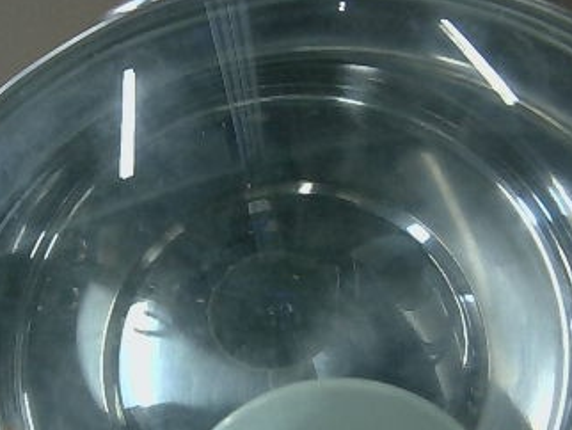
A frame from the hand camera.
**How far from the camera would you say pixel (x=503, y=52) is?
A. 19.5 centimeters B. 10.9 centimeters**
A. 19.5 centimeters

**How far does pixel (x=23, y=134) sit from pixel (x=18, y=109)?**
0.7 centimeters

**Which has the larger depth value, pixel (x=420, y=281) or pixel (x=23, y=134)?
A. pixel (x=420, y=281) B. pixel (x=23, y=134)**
A. pixel (x=420, y=281)

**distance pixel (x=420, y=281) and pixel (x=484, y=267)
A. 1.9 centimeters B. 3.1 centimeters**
A. 1.9 centimeters

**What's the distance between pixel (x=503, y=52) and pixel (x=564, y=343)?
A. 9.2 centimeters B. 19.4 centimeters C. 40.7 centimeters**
A. 9.2 centimeters

